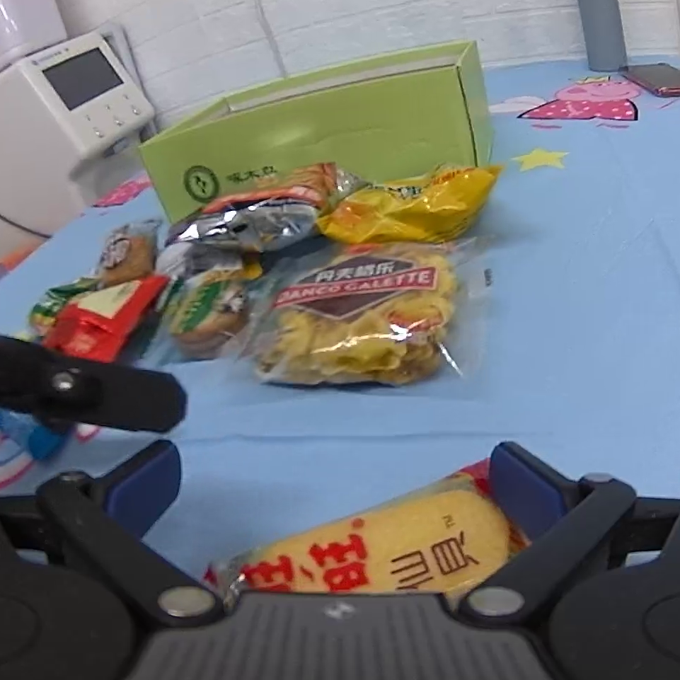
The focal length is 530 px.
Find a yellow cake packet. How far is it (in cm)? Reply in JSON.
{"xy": [439, 205], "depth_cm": 28.3}
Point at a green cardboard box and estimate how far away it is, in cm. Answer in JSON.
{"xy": [391, 115], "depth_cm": 35.0}
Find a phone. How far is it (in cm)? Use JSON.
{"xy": [663, 81], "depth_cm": 48.9}
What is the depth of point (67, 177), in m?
0.810
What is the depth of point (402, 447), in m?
0.197
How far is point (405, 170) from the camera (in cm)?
37.2
